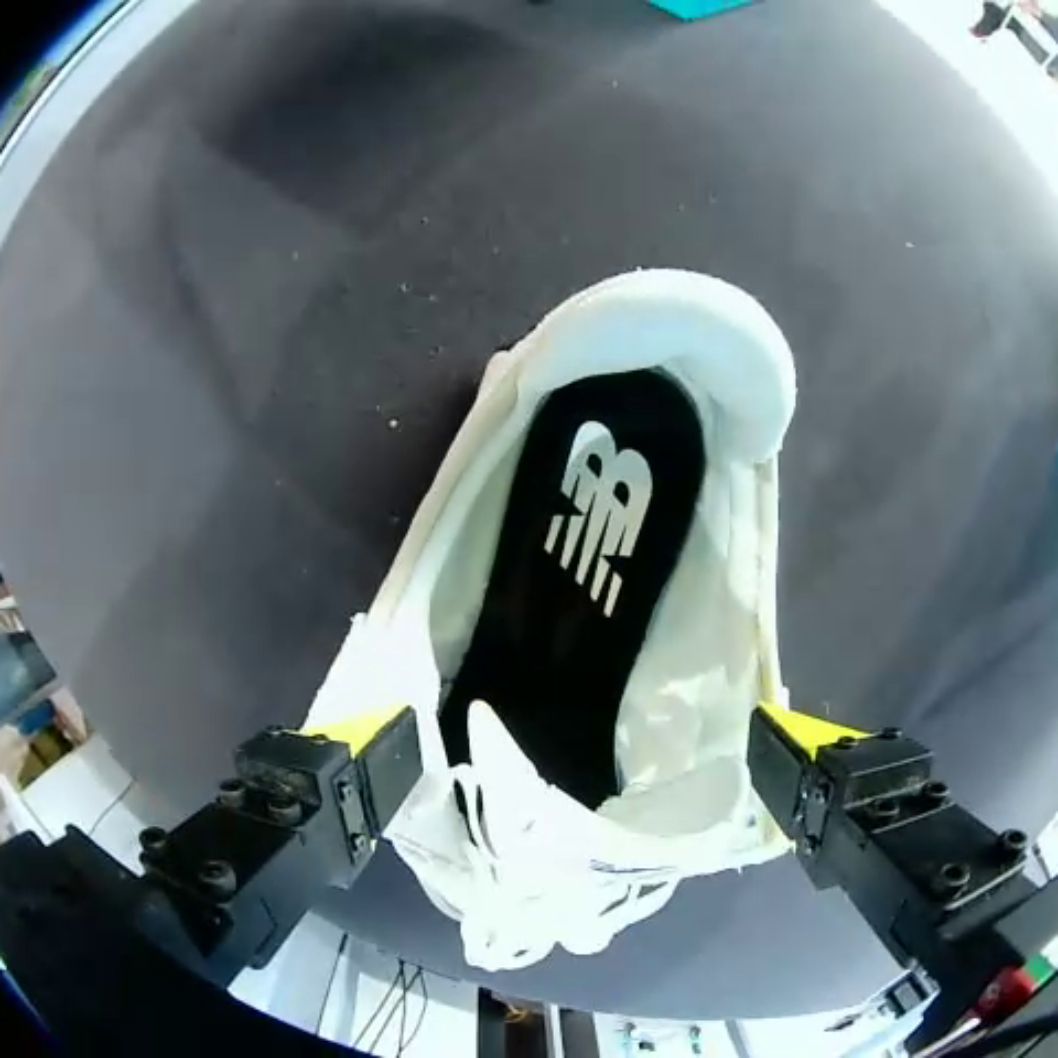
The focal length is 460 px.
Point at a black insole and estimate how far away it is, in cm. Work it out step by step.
Location: (609, 472)
Endpoints: (496, 554), (657, 599)
Apparent span = sqrt((657 - 496)^2 + (599 - 554)^2) = 167 px
True span: about 5.6 cm
Depth = focal length * true span / apparent span = 460 * 5.6 / 167 = 15.4 cm
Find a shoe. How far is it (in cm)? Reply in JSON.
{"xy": [569, 618], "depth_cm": 15.6}
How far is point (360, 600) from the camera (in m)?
0.185
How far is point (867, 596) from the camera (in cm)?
21.0
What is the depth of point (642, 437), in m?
0.142
